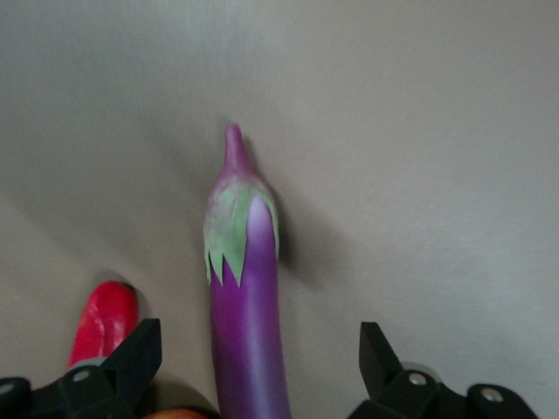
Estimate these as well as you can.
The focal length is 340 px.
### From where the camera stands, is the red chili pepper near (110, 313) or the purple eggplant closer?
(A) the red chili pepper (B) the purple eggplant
B

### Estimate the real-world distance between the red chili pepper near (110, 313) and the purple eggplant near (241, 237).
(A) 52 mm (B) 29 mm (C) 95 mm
C

